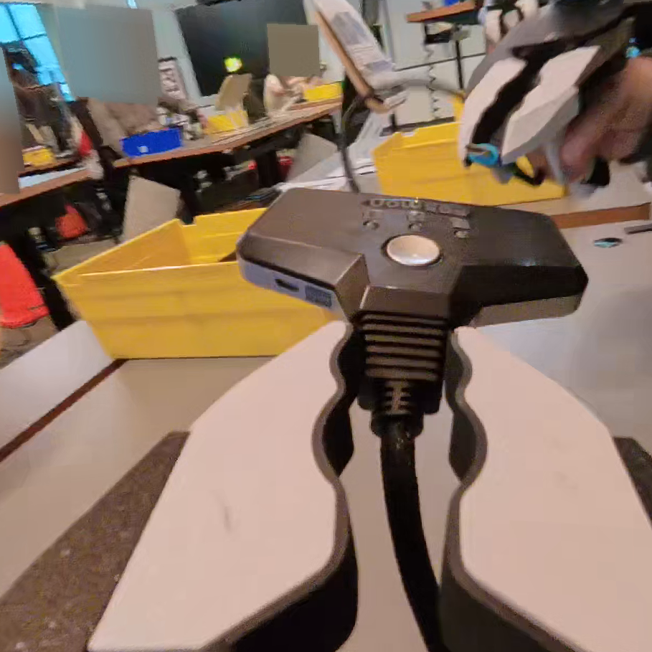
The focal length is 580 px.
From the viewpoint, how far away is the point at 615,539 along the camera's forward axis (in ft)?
0.23

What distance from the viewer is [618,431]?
349mm

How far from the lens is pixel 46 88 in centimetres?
453.6

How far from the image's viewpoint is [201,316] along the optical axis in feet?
1.94

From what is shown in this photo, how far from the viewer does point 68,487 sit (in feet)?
1.49

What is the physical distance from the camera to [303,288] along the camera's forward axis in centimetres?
16.5

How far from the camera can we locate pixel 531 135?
311 millimetres

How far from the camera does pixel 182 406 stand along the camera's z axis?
1.755 ft

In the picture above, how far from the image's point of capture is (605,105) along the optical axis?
13.64 inches
